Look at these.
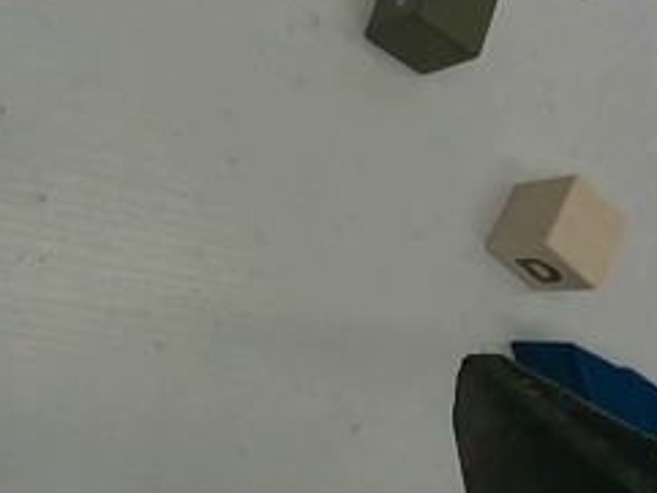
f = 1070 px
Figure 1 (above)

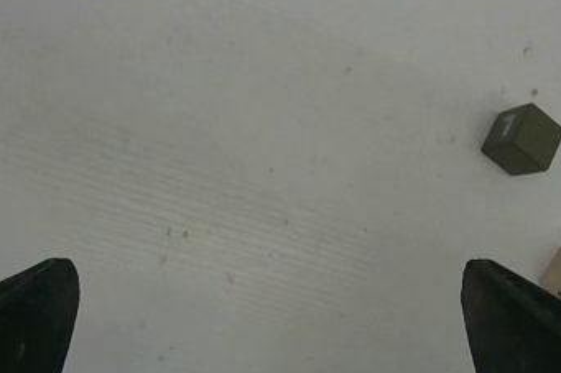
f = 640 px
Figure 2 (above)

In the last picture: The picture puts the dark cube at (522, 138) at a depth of 14.2in.
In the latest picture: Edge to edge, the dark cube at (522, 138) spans 1.5in.
